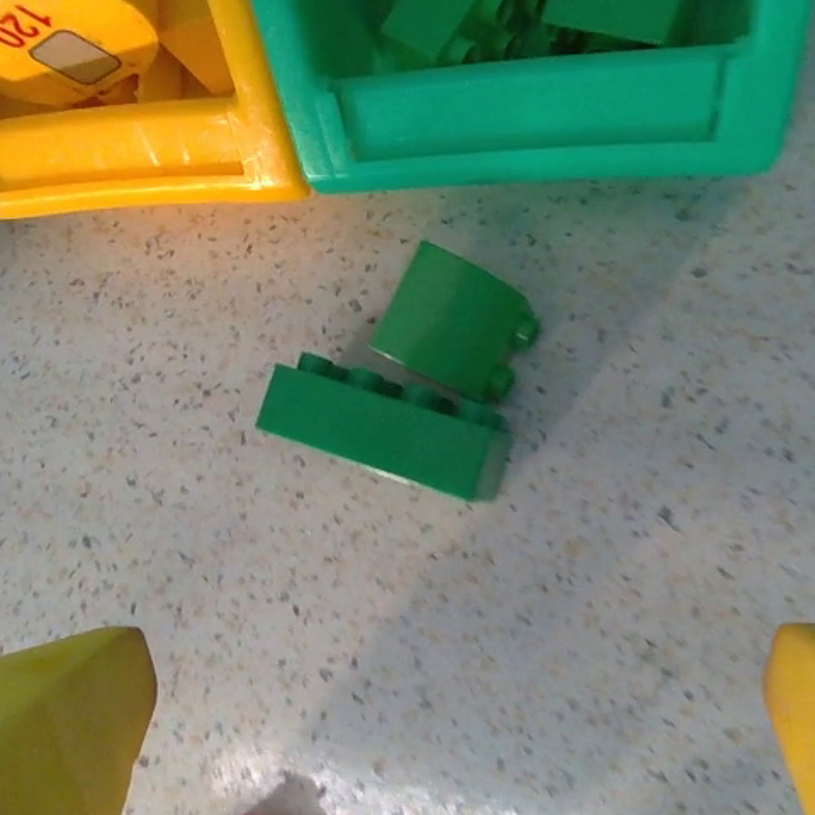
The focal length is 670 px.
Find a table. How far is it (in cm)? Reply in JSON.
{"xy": [751, 511], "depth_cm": 17.5}
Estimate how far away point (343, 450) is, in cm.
17.2
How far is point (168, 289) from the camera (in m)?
0.229
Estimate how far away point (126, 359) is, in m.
0.231
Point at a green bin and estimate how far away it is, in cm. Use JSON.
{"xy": [530, 118], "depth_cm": 16.1}
